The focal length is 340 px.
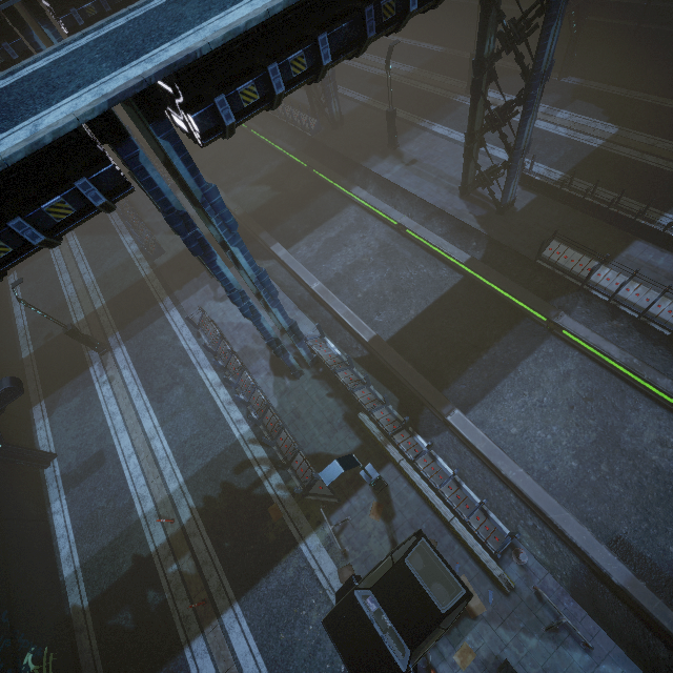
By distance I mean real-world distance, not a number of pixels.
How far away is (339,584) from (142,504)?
29.6ft

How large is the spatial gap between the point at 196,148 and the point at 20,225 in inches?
1204

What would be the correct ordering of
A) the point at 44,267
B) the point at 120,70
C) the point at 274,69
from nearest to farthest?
1. the point at 120,70
2. the point at 274,69
3. the point at 44,267

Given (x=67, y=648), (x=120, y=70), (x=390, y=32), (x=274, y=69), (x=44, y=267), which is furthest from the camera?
(x=44, y=267)

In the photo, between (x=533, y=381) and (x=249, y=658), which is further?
(x=533, y=381)

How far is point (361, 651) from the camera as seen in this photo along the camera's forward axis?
9.22 m

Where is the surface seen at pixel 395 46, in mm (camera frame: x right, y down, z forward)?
(5413, -26393, 30656)

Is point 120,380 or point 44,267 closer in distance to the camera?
point 120,380

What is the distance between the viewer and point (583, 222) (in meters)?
16.8

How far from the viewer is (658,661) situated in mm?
9727

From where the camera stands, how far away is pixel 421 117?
79.8ft

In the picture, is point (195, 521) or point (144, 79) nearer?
point (144, 79)

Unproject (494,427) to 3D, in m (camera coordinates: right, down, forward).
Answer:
(6.60, 3.79, 14.02)

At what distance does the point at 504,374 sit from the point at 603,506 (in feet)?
18.6

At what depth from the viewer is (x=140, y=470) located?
1534 cm

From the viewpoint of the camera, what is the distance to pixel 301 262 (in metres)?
21.2

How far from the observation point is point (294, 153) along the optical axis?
85.9 feet

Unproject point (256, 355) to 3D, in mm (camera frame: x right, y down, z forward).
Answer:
(-4079, 986, 17062)

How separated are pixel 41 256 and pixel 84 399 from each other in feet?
50.9

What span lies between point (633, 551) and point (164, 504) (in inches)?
688

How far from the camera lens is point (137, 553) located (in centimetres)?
1354

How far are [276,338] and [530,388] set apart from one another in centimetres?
1100

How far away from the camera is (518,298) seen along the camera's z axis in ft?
52.2
